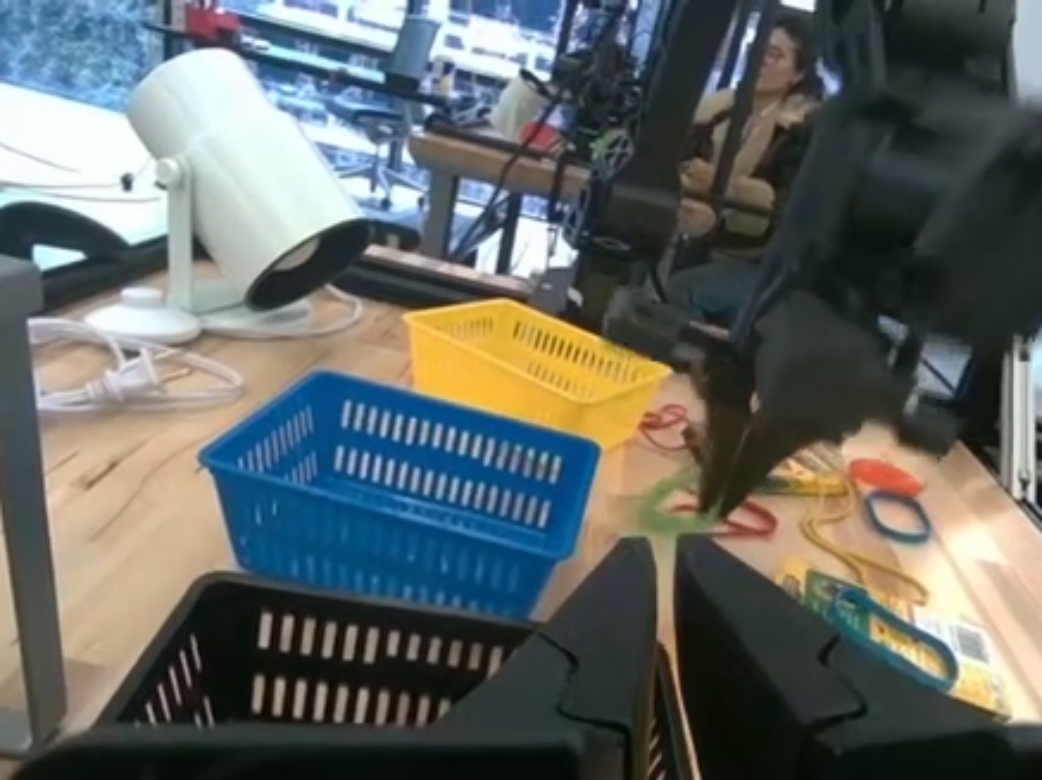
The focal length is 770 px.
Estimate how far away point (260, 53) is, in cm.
387.6
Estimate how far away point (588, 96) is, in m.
1.886
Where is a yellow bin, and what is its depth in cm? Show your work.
Location: (503, 379)
Edges: (411, 329), (649, 403)
Size in pixels = sqrt((649 - 411)^2 + (403 - 329)^2) = 249 px
True size: about 16.1 cm
Depth = focal length * true size / size in pixels = 770 * 16.1 / 249 = 49.8 cm
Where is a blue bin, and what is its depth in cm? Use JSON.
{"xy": [443, 533], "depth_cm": 29.8}
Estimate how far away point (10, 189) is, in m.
3.555
